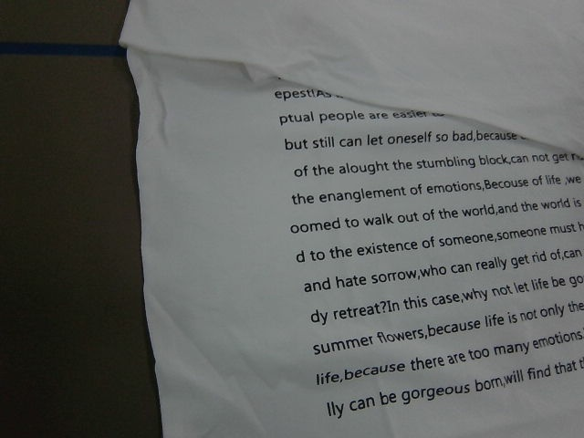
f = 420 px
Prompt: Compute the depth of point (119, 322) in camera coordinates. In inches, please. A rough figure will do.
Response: It's roughly 11 in from the lens.

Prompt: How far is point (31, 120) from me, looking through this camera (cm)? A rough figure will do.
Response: Roughly 30 cm.

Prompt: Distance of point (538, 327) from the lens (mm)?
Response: Point (538, 327) sits about 344 mm away.

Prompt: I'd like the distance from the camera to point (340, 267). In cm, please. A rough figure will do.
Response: 32 cm or so.

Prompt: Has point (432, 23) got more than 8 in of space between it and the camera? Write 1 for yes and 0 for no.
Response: 1

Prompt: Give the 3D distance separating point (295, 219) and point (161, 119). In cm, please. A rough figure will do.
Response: Somewhere around 12 cm.

